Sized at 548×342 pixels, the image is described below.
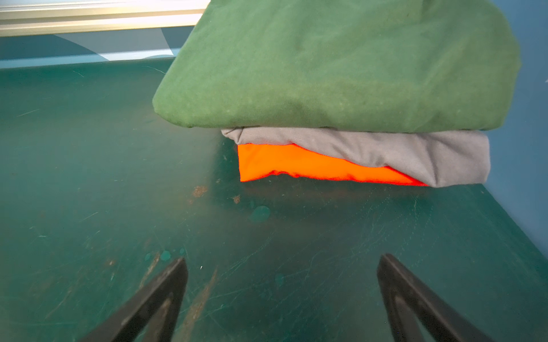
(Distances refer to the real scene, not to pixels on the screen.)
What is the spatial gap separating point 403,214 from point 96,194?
0.309 metres

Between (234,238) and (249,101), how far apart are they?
112 mm

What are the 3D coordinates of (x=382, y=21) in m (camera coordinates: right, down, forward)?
(0.093, -0.112, 0.166)

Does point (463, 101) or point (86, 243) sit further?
point (86, 243)

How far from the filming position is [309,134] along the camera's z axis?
164mm

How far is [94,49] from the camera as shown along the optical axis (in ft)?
1.112

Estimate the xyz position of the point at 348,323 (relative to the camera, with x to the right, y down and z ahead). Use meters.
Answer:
(0.053, 0.111, 0.139)

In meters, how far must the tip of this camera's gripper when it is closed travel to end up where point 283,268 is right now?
0.073

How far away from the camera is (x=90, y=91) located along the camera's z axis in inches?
11.79

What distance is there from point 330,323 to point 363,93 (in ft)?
0.517

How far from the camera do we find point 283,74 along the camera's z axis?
0.472 ft

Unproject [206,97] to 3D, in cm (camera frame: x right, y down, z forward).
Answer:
(-5.3, -4.6, 14.8)

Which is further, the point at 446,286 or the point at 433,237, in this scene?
the point at 433,237

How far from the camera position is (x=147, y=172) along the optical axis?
0.698 feet

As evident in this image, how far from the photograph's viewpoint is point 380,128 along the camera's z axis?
15.1cm

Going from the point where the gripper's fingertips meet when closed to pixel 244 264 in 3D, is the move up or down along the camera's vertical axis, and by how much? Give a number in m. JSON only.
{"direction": "down", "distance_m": 0.031}

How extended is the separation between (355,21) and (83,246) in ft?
0.973

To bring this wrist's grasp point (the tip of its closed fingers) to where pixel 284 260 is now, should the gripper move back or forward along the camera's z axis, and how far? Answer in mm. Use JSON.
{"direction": "forward", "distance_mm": 68}

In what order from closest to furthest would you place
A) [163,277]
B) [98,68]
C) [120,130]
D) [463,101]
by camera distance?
[163,277] → [463,101] → [120,130] → [98,68]

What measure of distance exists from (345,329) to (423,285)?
0.310ft

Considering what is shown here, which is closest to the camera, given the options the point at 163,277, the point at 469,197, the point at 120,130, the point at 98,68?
the point at 163,277

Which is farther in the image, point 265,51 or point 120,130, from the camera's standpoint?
point 120,130

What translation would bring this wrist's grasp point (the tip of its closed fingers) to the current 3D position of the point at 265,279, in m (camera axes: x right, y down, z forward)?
(-0.007, 0.039, 0.060)

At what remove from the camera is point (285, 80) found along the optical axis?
0.142m

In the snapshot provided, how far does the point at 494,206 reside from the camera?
192 mm

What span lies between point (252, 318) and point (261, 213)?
0.076 metres

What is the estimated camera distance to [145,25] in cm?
28.6
